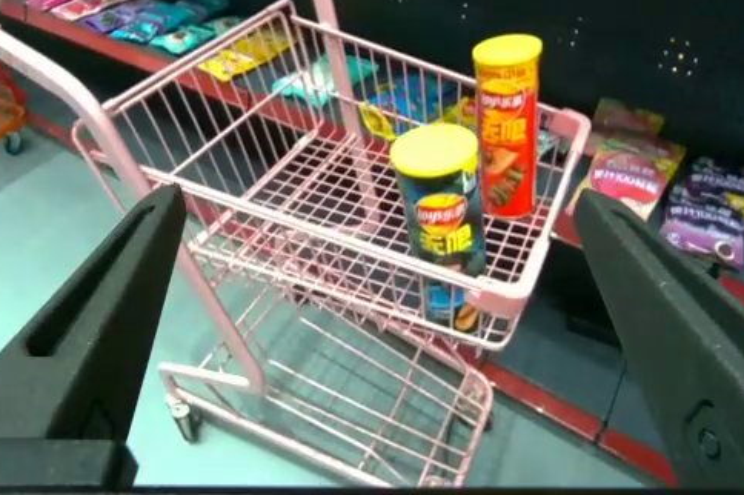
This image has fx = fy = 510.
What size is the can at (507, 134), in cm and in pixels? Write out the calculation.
Physical size ≈ 20.6 cm
Edges: (507, 36), (507, 217)
Apparent size = 217 − 36 = 181 px
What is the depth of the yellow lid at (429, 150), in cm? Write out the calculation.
Physical size ≈ 6.6 cm
Edges: (391, 150), (477, 150)
Apparent size = 477 − 391 = 86 px
Depth = focal length × physical size / apparent size = 510 × 6.6 / 86 = 39.1 cm
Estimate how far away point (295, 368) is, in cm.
114.9
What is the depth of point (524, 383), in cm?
101.9
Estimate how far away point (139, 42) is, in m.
1.231
